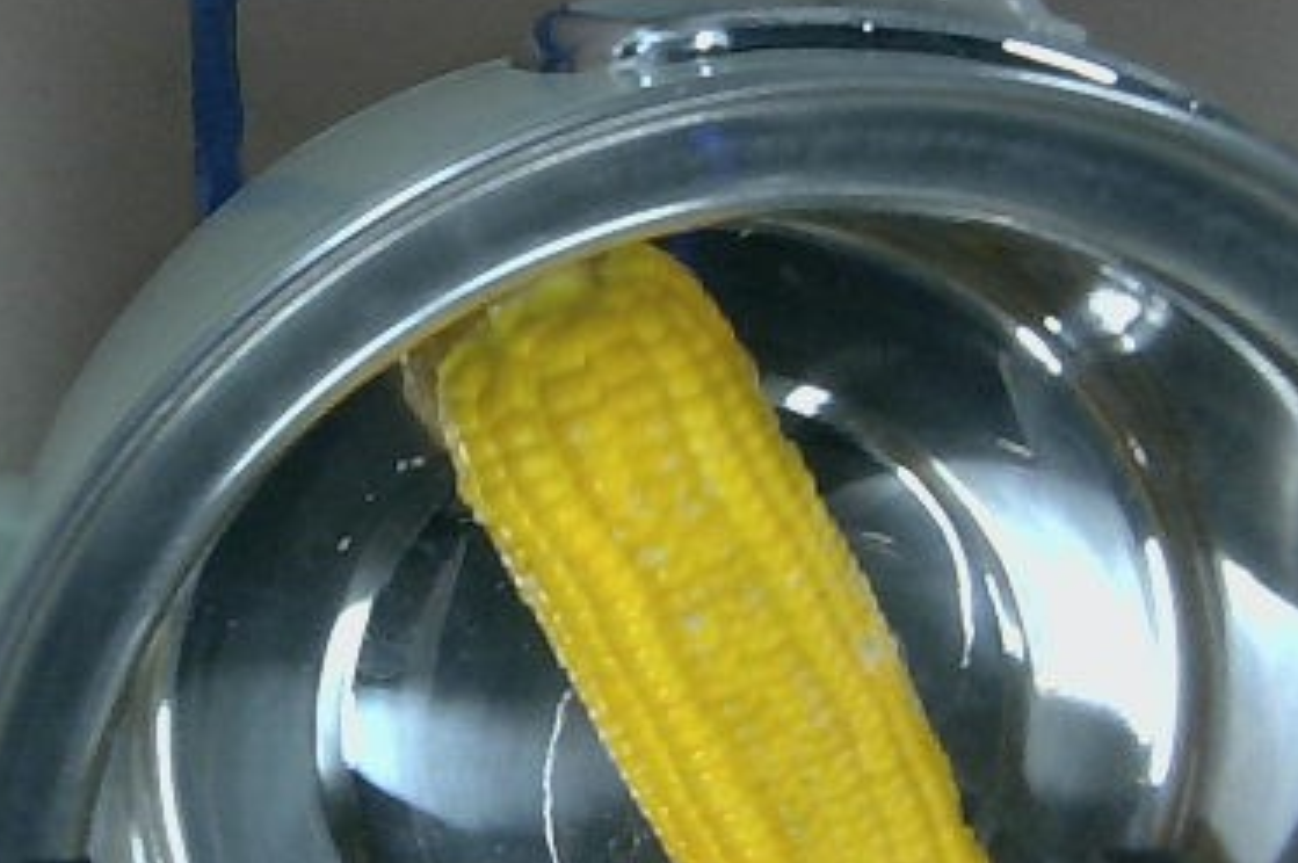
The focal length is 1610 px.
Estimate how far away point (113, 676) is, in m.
0.20
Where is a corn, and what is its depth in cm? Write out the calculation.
Pixel: (635, 481)
Edge pixels: (630, 792), (895, 653)
Size in the image = √((895 − 630)² + (792 − 653)²) = 299 px
Actual size ≈ 4.7 cm
Depth = focal length × actual size / size in the image = 1610 × 4.7 / 299 = 25.3 cm
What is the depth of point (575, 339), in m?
0.23
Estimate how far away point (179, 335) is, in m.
0.20
